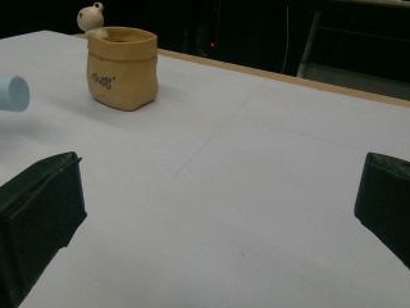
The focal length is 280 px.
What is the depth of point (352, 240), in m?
0.185
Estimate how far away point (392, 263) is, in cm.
17.2
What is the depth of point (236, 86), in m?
0.401
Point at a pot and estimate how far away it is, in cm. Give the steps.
Location: (121, 66)
Edge pixels: (87, 61), (156, 50)
Size in pixels = √((156 − 87)² + (61 − 50)²) = 70 px
True size ≈ 7.7 cm
Depth = focal length × true size / size in pixels = 280 × 7.7 / 70 = 30.8 cm
